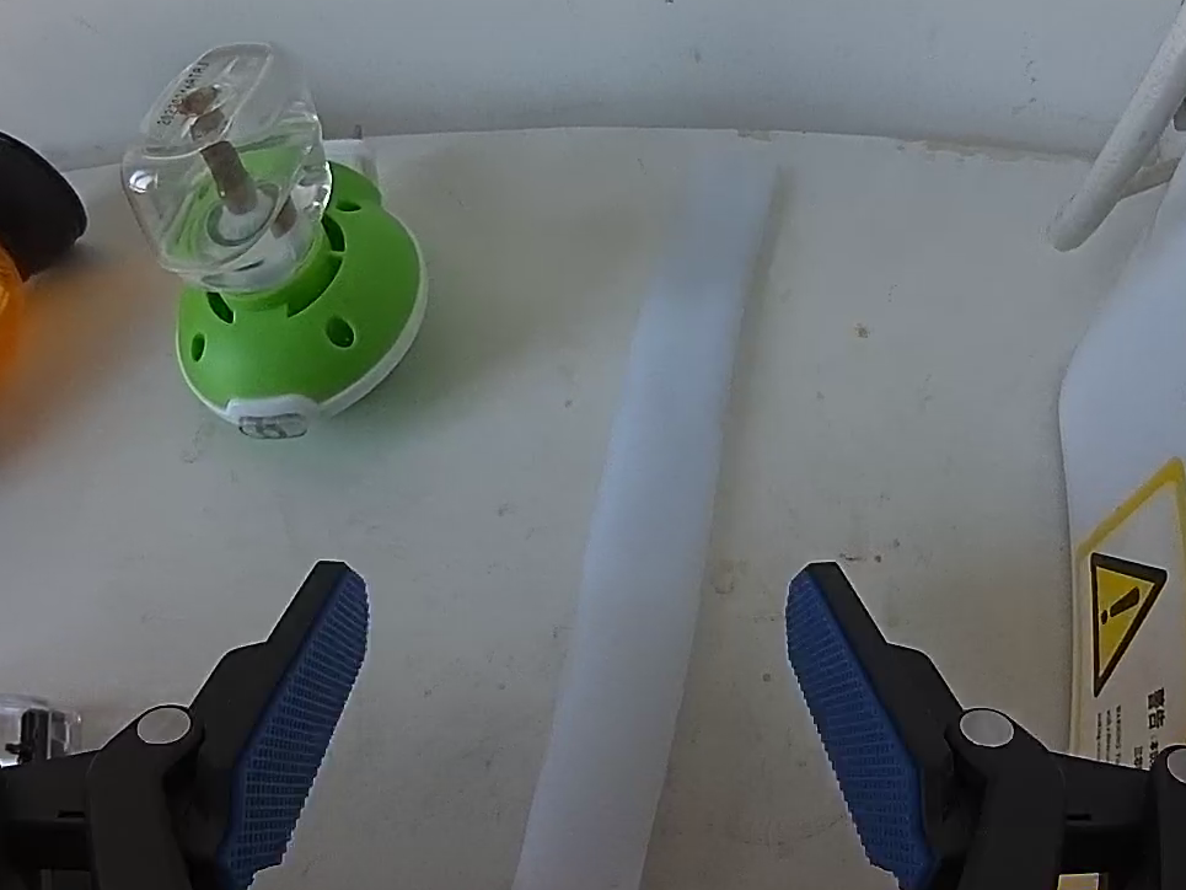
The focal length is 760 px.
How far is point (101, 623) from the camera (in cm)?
15.0
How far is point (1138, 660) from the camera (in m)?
0.099
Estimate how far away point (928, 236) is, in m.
0.194
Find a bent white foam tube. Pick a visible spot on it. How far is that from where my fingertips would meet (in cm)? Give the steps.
Where the fingertips would meet: at (581, 596), depth ~ 12.9 cm
Bent white foam tube: at (593, 811), depth ~ 12.6 cm
Forward = object depth - fingertip depth = 12.6 - 12.9 = -0.3 cm
Right of the fingertips ~ 0.2 cm
Down from the fingertips ~ 4.3 cm
Straight-line distance = sqrt(forward**2 + right**2 + down**2) = sqrt((-0.3)**2 + 0.2**2 + 4.3**2) = 4.3 cm
